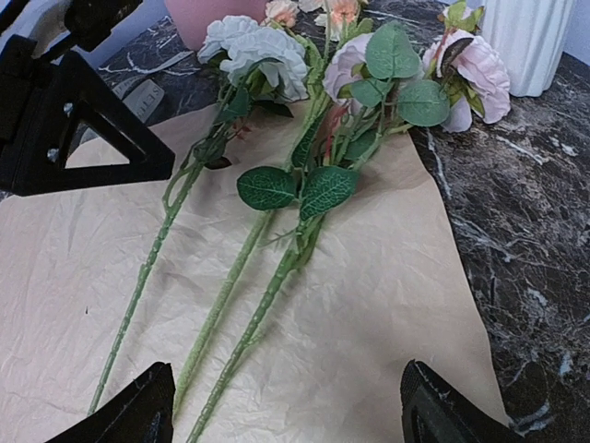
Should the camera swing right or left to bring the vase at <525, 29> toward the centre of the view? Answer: right
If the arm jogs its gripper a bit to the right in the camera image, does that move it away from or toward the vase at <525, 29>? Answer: toward
